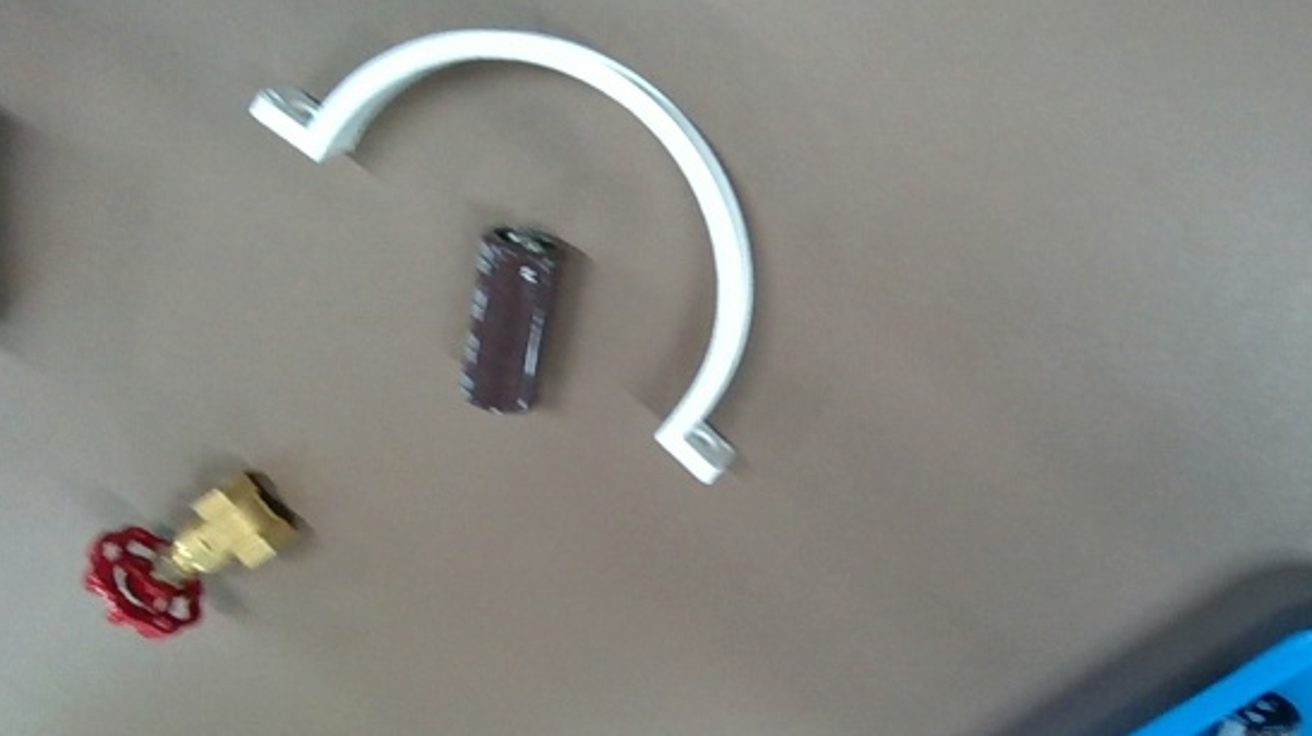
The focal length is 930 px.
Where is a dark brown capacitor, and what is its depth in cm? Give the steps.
Location: (521, 262)
Edge pixels: (487, 407), (530, 230)
Size in the image = √((530 - 487)² + (407 - 230)²) = 182 px
Real size ≈ 6.5 cm
Depth = focal length × real size / size in the image = 930 × 6.5 / 182 = 33.2 cm
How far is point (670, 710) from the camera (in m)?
0.42
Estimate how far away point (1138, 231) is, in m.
0.31
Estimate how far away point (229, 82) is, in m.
0.32
